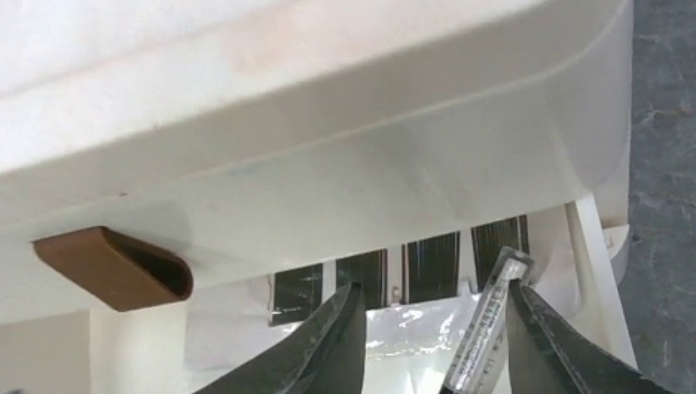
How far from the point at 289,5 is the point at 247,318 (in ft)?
0.630

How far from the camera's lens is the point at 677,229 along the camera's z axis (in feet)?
0.999

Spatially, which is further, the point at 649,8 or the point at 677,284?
the point at 649,8

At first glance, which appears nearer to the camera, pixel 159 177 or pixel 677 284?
pixel 159 177

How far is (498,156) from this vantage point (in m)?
0.145

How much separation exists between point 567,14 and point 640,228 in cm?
24.4

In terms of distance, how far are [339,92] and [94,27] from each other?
2.43 inches

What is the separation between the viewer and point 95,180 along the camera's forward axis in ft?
0.445

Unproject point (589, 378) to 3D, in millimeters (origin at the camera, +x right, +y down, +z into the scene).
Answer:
(34, 25, 85)

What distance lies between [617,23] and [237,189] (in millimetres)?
86

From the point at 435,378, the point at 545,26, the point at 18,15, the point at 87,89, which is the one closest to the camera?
the point at 545,26

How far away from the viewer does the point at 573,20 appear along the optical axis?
0.103 meters

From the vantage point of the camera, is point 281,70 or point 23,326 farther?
point 23,326

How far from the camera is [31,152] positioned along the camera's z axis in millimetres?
127

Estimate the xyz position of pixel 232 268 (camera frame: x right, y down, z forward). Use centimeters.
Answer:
(-3.4, 2.2, 20.0)

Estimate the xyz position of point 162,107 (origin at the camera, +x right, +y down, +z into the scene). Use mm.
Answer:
(-32, -15, 118)

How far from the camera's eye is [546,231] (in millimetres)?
241

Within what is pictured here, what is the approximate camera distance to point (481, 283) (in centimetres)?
24.7

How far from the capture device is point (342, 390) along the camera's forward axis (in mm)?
112

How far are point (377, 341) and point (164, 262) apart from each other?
108 millimetres

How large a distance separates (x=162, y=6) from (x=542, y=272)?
16.4cm

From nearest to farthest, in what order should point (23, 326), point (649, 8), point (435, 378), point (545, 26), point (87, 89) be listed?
1. point (545, 26)
2. point (87, 89)
3. point (435, 378)
4. point (23, 326)
5. point (649, 8)

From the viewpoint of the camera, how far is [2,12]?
0.513 ft
